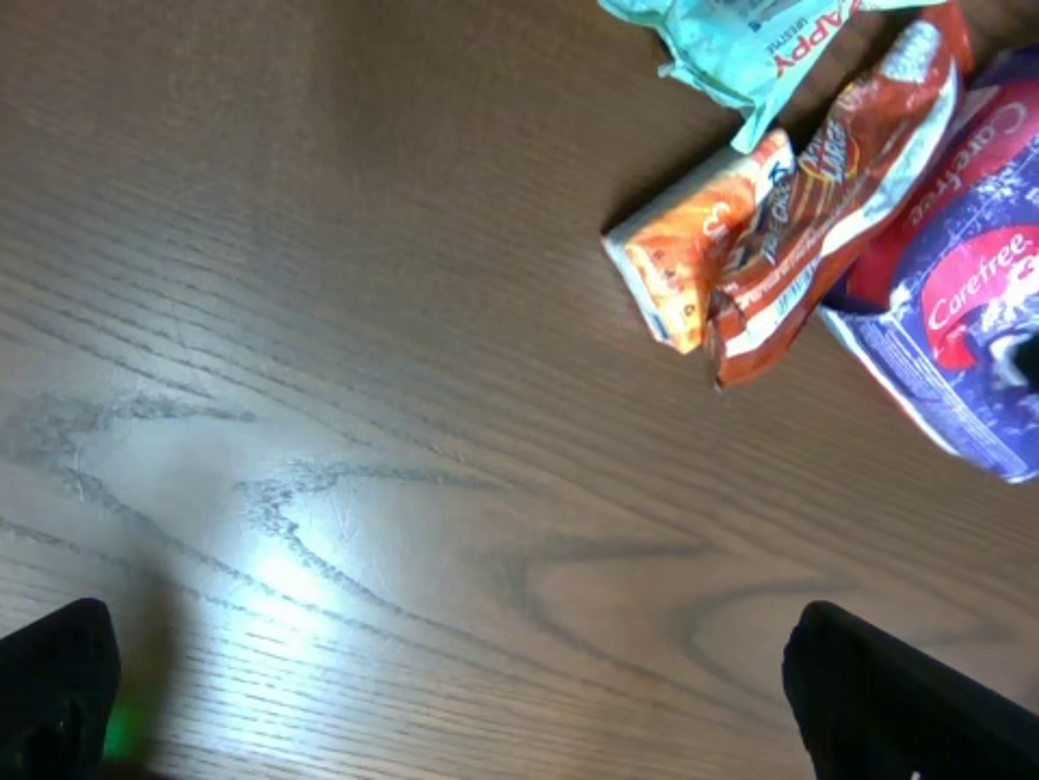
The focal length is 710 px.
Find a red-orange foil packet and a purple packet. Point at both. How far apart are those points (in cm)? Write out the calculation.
Red-orange foil packet: at (830, 206), depth: about 24.6 cm
Purple packet: at (1003, 256), depth: about 24.6 cm
Difference in the image plane: about 6.4 cm
Depth difference = 24.6 - 24.6 = 0.0 cm
Total distance = sqrt(difference in the image plane^2 + depth difference^2) = sqrt(6.4^2 + 0.0^2) = 6.4 cm
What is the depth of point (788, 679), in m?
0.096
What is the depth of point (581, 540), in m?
0.322
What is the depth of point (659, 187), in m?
0.278
